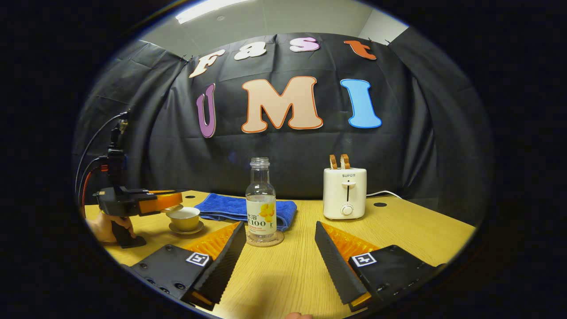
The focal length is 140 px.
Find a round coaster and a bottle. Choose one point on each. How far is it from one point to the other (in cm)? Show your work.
Round coaster: at (278, 238), depth ≈ 27.8 cm
Bottle: at (260, 192), depth ≈ 26.9 cm
Difference across the image ≈ 13.4 cm
Depth difference = 27.8 - 26.9 = 0.9 cm
Total distance = sqrt(difference across the image^2 + depth difference^2) = sqrt(13.4^2 + 0.9^2) = 13.4 cm
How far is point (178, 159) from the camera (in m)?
0.76
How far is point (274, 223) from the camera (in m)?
0.28
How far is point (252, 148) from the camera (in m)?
0.66
